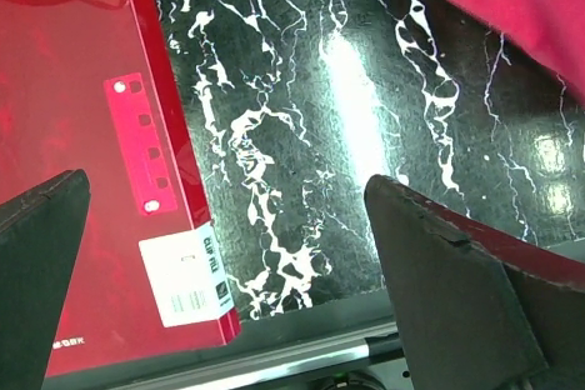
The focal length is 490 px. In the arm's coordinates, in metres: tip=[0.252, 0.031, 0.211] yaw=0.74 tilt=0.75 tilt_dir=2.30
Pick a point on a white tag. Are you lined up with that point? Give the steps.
White tag: at (188, 279)
Where the gripper would land if it went straight down: (225, 120)
Offset right in the image: about -0.026 m
Offset up in the image: about -0.116 m
Image right, in the arm's axes = (cos(yaw), sin(yaw)) = (cos(0.74), sin(0.74)) = (0.738, 0.674)
Image up, in the arm's axes = (-sin(yaw), cos(yaw)) = (-0.674, 0.738)
Move = offset right * image right + offset up * image up = -0.026 * (0.738, 0.674) + (-0.116) * (-0.674, 0.738) = (0.059, -0.103) m
New position = tip + move = (0.252, 0.031) + (0.059, -0.103) = (0.311, -0.072) m
Length of the move = sqrt(0.059^2 + (-0.103)^2) = 0.119 m
Lined up (within 0.02 m)? 0.119 >= 0.02, so no
